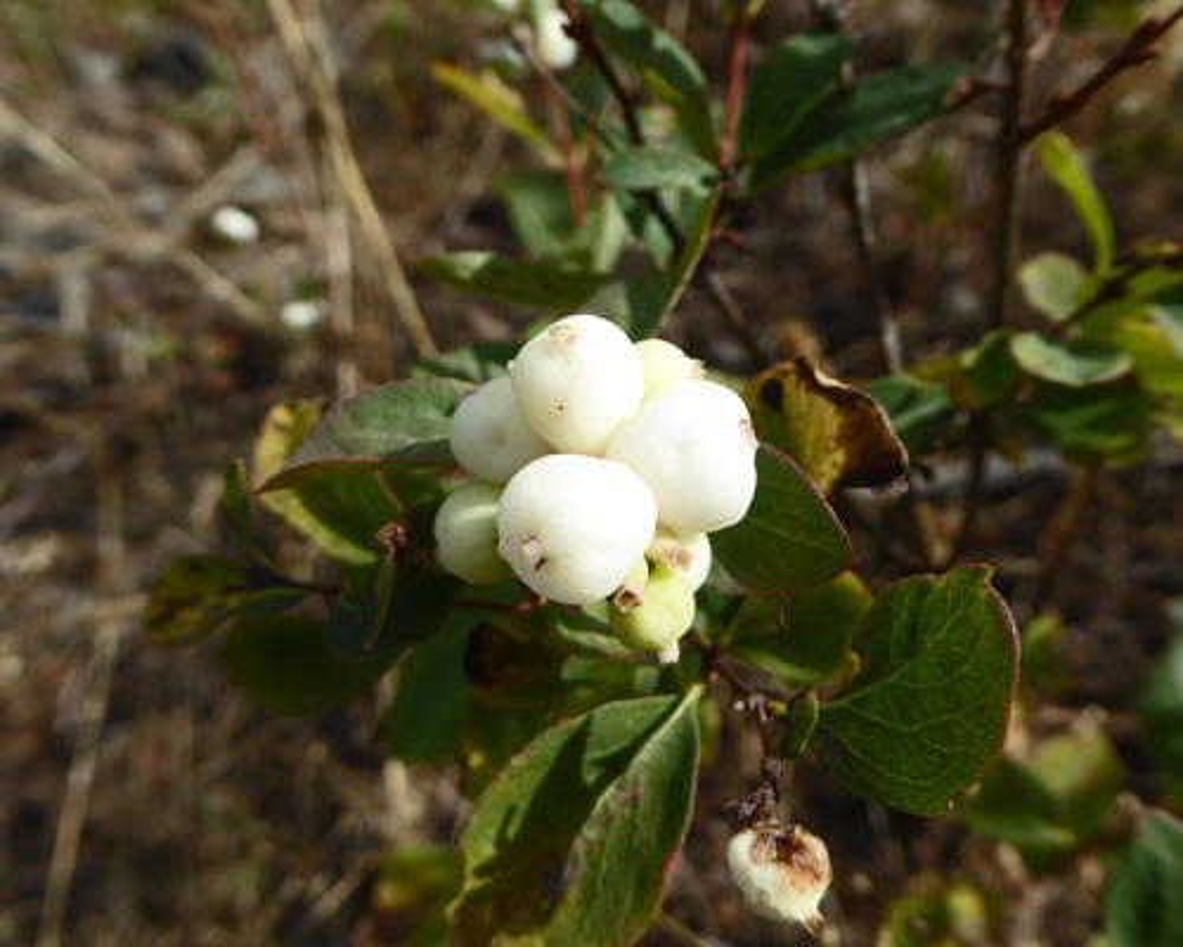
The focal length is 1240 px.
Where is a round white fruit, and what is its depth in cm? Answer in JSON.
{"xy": [576, 526], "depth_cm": 8.4}
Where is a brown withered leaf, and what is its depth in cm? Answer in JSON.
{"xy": [826, 427], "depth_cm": 10.3}
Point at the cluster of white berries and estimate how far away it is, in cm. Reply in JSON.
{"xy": [599, 477], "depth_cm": 8.6}
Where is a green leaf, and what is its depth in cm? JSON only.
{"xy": [923, 692], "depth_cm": 9.5}
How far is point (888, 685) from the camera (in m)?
0.098
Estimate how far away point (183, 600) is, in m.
0.122
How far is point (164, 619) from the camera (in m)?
0.122
